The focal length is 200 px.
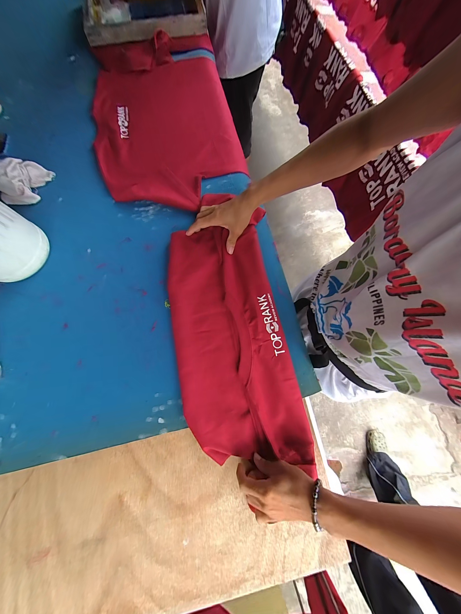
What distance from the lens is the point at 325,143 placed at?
1.122 ft

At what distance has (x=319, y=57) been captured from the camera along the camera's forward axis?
1.06 metres

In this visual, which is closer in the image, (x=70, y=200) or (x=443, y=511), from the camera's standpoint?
(x=443, y=511)

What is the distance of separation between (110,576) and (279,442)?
36.3 cm

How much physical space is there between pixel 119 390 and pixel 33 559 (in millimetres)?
289

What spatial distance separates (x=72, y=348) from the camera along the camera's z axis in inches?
16.76

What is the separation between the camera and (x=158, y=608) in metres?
0.33

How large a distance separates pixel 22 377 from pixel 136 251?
35.1 centimetres

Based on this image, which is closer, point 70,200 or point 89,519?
point 89,519

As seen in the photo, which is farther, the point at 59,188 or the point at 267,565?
the point at 59,188

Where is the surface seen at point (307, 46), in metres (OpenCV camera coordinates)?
(0.435, -1.479, 1.124)

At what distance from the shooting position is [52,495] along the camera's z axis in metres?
0.37

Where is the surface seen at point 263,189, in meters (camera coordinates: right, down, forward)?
(0.064, -0.227, 0.383)

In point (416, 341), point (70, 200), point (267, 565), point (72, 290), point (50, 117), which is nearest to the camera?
point (416, 341)

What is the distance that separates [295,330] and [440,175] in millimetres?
328

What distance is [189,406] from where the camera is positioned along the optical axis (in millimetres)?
392

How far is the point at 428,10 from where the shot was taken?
22.40 inches

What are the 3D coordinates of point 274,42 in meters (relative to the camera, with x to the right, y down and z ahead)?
(0.175, -1.051, 0.787)

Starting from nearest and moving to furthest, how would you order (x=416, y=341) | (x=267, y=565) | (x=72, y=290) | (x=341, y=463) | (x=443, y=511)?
(x=416, y=341)
(x=443, y=511)
(x=267, y=565)
(x=72, y=290)
(x=341, y=463)

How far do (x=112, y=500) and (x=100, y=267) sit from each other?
0.47m

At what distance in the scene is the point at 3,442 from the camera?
0.38m

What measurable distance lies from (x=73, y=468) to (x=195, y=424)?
0.825 feet

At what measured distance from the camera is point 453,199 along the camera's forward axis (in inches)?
6.74
